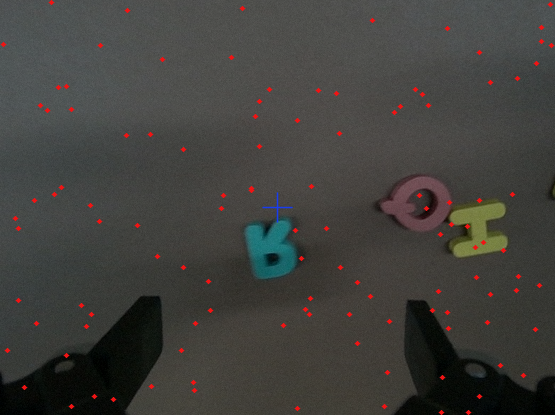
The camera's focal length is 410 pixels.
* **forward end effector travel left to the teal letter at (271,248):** 0.072 meters
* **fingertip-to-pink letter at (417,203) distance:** 0.111 meters
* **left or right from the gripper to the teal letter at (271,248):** Left
